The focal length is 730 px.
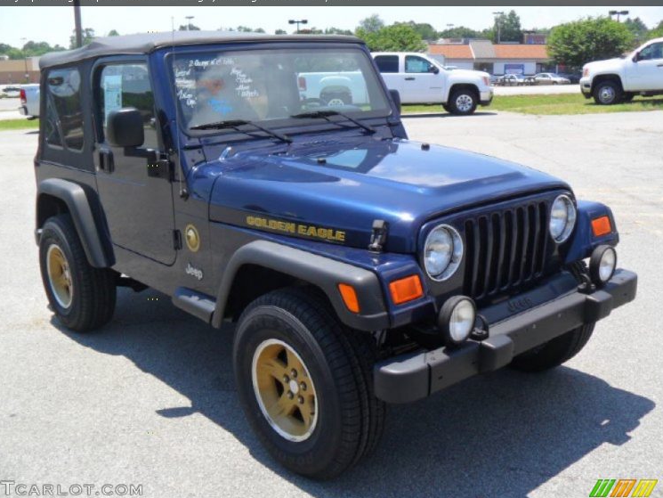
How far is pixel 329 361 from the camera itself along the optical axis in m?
3.02

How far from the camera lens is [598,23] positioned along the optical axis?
64.9m

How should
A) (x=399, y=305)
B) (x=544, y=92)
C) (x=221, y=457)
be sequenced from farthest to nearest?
(x=544, y=92), (x=221, y=457), (x=399, y=305)

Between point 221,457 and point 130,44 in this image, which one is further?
point 130,44

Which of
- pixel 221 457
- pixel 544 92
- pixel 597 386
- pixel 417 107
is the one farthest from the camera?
pixel 544 92

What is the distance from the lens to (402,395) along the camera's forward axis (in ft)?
9.32

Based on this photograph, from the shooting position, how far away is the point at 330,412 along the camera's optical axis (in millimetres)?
3054

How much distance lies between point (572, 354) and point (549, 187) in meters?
1.11

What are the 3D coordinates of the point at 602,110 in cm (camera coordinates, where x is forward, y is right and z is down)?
(1943, 715, -364)

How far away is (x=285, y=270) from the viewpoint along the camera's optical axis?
315 centimetres

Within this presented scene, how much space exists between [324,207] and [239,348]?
2.67 feet

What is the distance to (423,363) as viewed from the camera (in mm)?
2896

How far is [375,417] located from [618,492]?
1128 millimetres

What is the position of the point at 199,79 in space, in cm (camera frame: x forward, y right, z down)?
(405, -73, -93)

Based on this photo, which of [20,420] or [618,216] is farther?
[618,216]

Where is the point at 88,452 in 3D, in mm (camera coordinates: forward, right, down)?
(3642, -1214, 1014)

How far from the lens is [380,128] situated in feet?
15.3

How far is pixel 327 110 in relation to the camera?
445 centimetres

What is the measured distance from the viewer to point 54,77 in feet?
17.2

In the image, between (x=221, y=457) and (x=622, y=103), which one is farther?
(x=622, y=103)

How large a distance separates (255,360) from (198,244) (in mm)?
798

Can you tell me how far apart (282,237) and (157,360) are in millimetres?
1871

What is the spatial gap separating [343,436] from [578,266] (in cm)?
158
